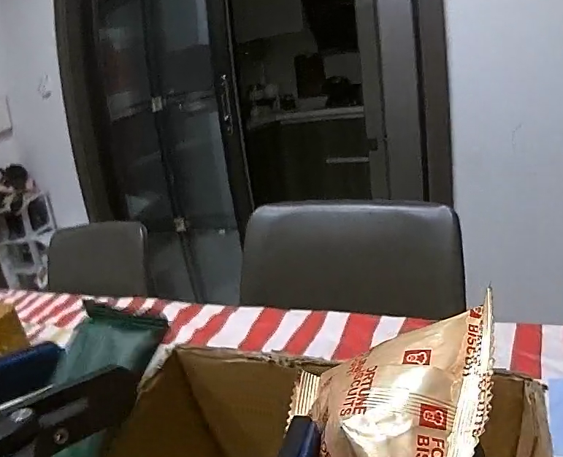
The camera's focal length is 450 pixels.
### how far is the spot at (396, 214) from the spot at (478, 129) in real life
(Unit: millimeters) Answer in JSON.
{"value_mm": 629}

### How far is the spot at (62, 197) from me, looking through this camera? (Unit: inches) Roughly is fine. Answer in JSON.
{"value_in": 80}

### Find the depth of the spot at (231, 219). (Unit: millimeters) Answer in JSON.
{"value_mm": 1801}

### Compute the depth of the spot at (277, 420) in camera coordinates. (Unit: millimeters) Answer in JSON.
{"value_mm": 285}

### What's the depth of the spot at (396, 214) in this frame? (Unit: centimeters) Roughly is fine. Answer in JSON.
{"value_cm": 69}

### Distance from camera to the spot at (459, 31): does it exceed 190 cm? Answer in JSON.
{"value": false}

